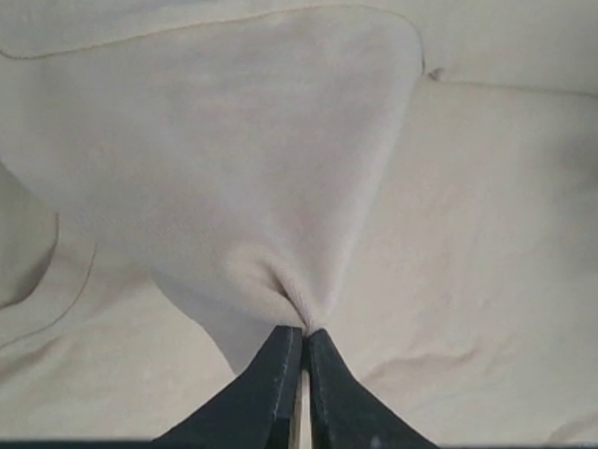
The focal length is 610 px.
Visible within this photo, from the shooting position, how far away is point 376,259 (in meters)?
0.324

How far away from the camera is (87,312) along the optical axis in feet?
0.927

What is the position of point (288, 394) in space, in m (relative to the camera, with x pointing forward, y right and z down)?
(0.097, -0.002, 0.028)

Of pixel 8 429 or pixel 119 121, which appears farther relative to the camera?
pixel 8 429

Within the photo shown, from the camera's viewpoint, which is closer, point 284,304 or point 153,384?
point 284,304

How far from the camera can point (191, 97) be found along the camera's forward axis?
0.256m

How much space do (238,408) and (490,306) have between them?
0.980 ft

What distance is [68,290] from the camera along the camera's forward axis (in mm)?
275

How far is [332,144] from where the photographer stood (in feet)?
0.864

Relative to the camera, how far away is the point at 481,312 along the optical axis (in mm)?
359

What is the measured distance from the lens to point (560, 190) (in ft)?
1.125

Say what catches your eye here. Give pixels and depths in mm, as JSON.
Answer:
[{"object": "fabric", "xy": [444, 195], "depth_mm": 321}]

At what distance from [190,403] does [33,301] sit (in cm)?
9.9

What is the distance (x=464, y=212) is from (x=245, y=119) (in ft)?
0.452

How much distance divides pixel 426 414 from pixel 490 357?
0.055 meters

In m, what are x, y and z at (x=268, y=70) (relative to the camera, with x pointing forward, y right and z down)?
(0.263, -0.013, -0.066)

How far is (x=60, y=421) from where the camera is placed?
0.295 meters

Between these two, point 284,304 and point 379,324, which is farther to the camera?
point 379,324
